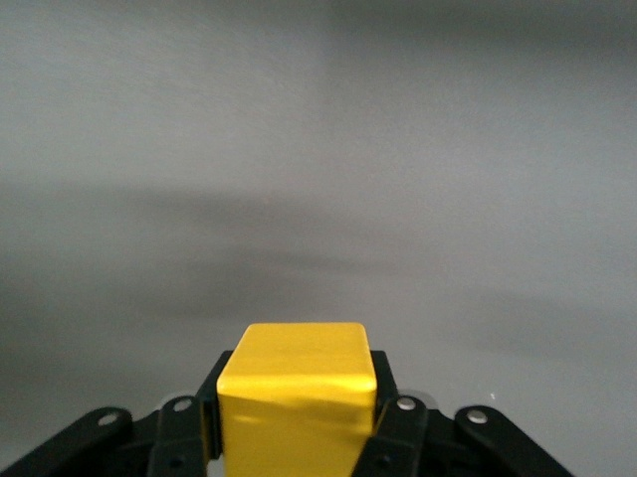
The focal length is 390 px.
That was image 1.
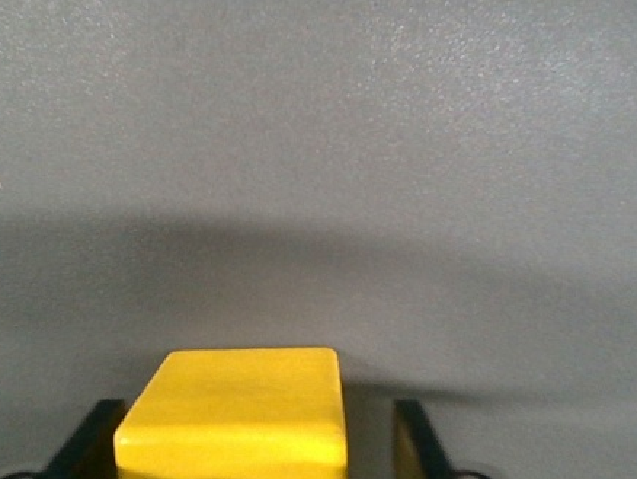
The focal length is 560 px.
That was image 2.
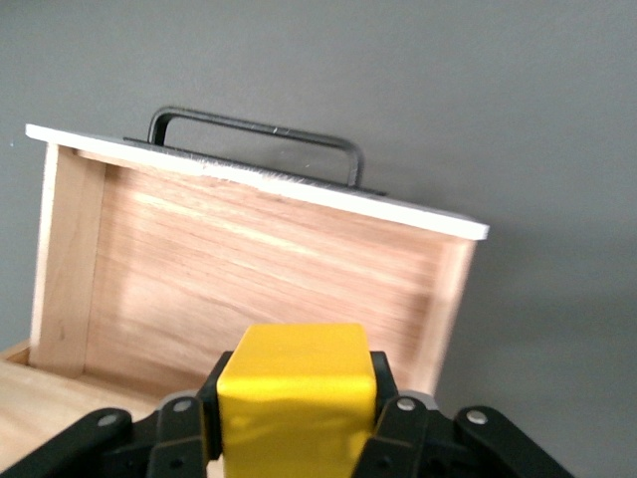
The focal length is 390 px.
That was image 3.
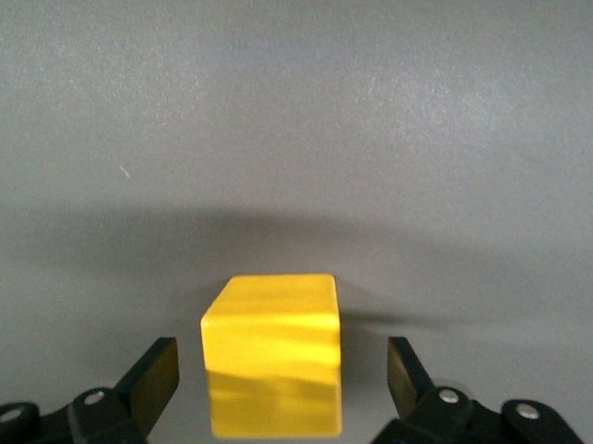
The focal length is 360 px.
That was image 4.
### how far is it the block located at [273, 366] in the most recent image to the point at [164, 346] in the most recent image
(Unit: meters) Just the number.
0.051

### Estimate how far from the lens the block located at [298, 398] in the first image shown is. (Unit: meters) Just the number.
0.109

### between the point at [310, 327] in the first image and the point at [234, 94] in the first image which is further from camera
point at [234, 94] in the first image

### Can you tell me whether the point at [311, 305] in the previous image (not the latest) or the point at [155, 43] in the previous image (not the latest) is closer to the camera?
point at [311, 305] in the previous image (not the latest)

